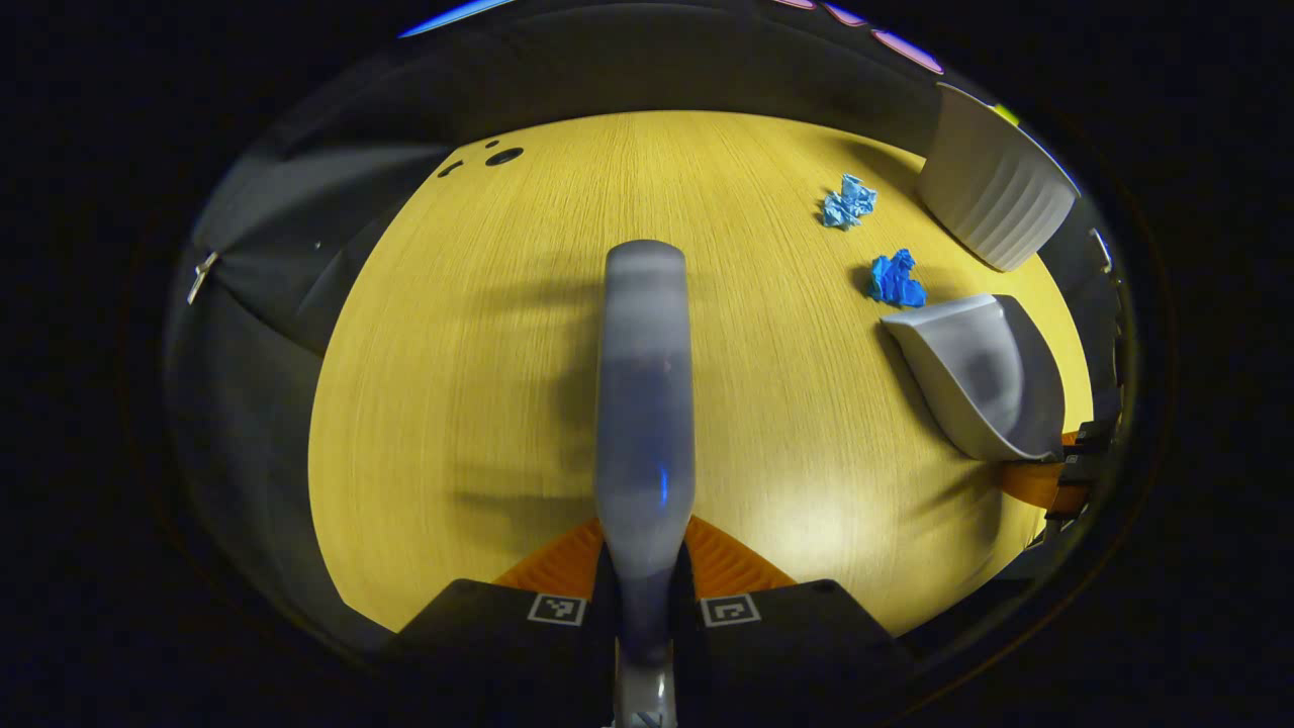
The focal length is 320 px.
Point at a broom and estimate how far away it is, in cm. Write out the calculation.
Position in the image: (644, 384)
Opposite edges: (594, 484), (695, 484)
Size in pixels = 695 - 594 = 101 px
True size ≈ 3.4 cm
Depth = focal length * true size / size in pixels = 320 * 3.4 / 101 = 10.8 cm
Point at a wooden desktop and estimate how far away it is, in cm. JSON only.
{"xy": [485, 334], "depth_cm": 20.4}
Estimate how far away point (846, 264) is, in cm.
20.8
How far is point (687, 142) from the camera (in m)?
0.286
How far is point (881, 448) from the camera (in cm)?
15.8
